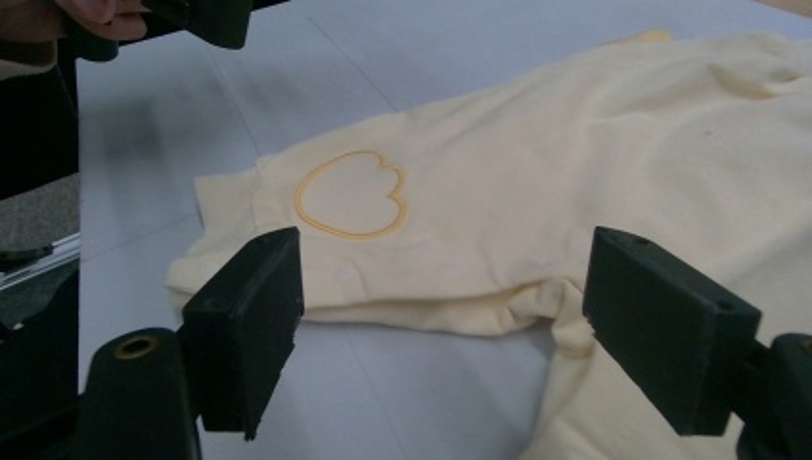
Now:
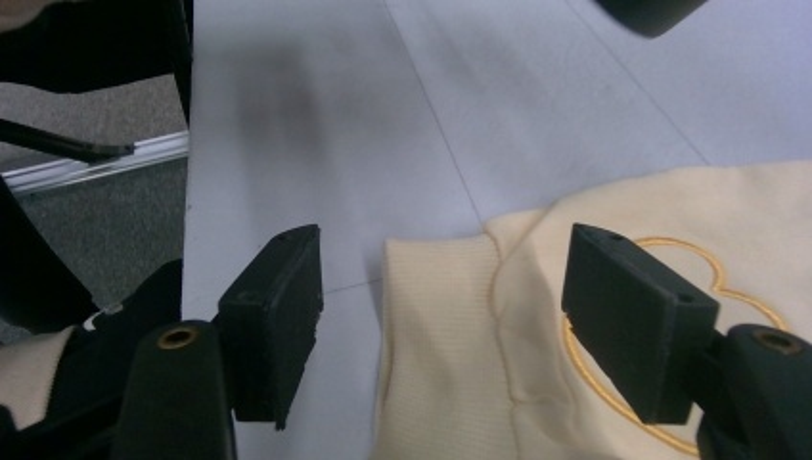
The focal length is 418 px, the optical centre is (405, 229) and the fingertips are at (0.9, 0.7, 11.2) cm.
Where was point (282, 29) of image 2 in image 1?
[141, 92]
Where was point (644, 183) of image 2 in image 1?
[347, 128]
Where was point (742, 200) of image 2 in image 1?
[402, 126]
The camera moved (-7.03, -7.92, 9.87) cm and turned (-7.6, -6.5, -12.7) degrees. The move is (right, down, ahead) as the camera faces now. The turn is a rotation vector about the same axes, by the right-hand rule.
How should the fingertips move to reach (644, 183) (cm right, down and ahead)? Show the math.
In image 1: (347, 128)
Lens distortion: small
Corrected for the turn = (347, 128) rotated by (7.6, 6.5, 12.7) degrees = (424, 63)
Disparity in x = 424 − 644 = -220 px
Pixels from centre = 424 − 405 = 19 px
Depth = (focal length × move right − pixels from centre × move ahead) ÷ disparity = (418 × (-7.03) − 19 × 9.87) ÷ (-220) = (-2938.54 − 187.53) ÷ (-220) = -3126.07 ÷ (-220) = 14.2 cm
Right of the camera = (x − centre x) × depth ÷ focal length = (644 − 405) × 14.2 ÷ 418 = 8.1 cm
Down from the camera = (y − centre y) × depth ÷ focal length = (183 − 229) × 14.2 ÷ 418 = -1.6 cm
Offset = (right, down, depth) − fingertips = (8.1, -1.6, 14.2) − (0.9, 0.7, 11.2) = (7.2, -2.3, 3.0) cm
Would the fingertips close on that exact spot? no
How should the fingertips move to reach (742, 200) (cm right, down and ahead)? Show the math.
In image 1: (402, 126)
Lens distortion: small
Corrected for the turn = (402, 126) rotated by (7.6, 6.5, 12.7) degrees = (481, 71)
Disparity in x = 481 − 742 = -261 px
Pixels from centre = 481 − 405 = 76 px
Depth = (focal length × move right − pixels from centre × move ahead) ÷ disparity = (418 × (-7.03) − 76 × 9.87) ÷ (-261) = (-2938.54 − 750.12) ÷ (-261) = -3688.66 ÷ (-261) = 14.1 cm
Right of the camera = (x − centre x) × depth ÷ focal length = (742 − 405) × 14.1 ÷ 418 = 11.4 cm
Down from the camera = (y − centre y) × depth ÷ focal length = (200 − 229) × 14.1 ÷ 418 = -1.0 cm
Offset = (right, down, depth) − fingertips = (11.4, -1.0, 14.1) − (0.9, 0.7, 11.2) = (10.5, -1.7, 2.9) cm
Would the fingertips close on that exact spot? no
